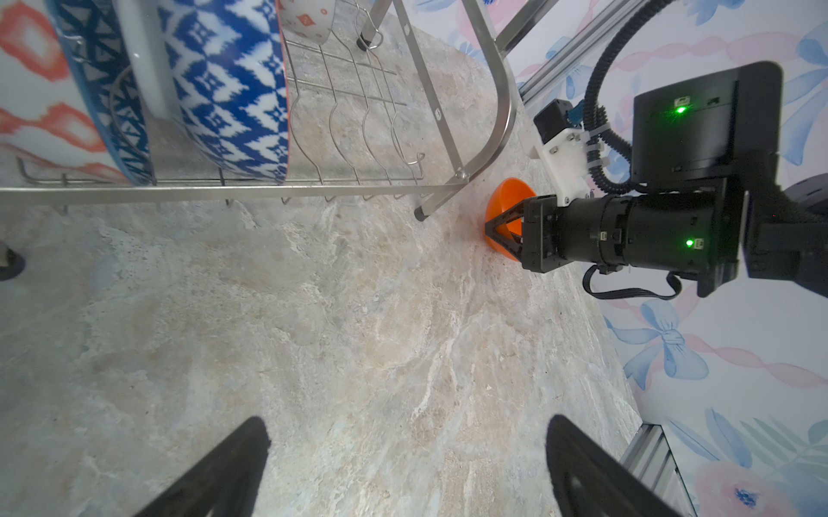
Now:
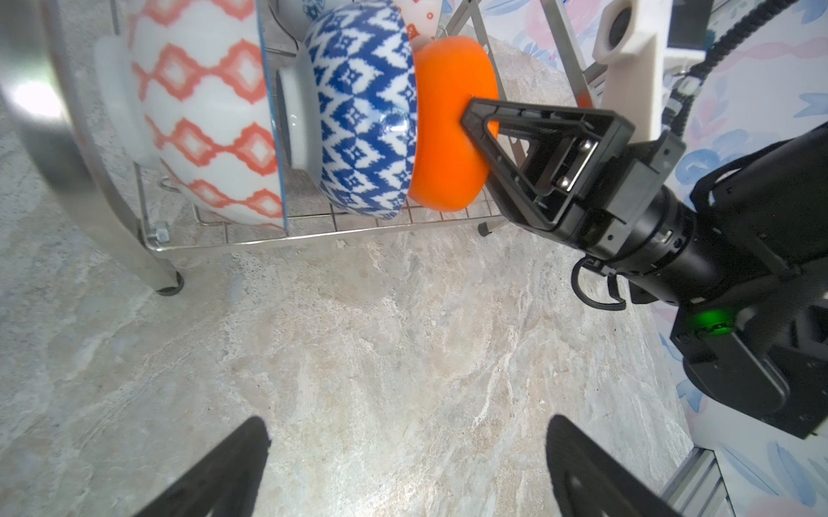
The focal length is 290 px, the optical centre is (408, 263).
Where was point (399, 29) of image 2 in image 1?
out of view
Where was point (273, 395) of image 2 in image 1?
[153, 397]
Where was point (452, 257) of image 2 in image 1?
[386, 241]
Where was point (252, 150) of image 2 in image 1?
[24, 41]
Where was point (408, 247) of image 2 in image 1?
[334, 229]
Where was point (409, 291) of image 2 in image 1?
[335, 275]
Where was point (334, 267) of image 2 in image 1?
[240, 249]
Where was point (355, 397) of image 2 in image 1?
[266, 394]
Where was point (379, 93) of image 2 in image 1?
[229, 6]
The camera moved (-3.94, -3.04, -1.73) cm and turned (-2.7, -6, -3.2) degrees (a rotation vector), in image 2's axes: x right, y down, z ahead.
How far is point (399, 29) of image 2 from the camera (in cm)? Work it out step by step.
In image 1: out of view, so can't triangulate
Depth by eye ≈ 13.4 cm
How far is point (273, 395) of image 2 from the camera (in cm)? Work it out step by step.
In image 1: (153, 397)
Lens distortion: small
Without the rotation = (153, 397) rotated by (2.7, 6, 3.2) degrees = (201, 359)
Parallax in x = 201 - 273 = -72 px
Pixels from centre = 201 - 408 = -207 px
Depth = (focal length × move right - pixels from centre × move ahead) / parallax = (290 × (-3.94) - (-207) × (-1.73)) / (-72) = (-1142.6 - 358.11) / (-72) = -1500.71 / (-72) = 20.8 cm
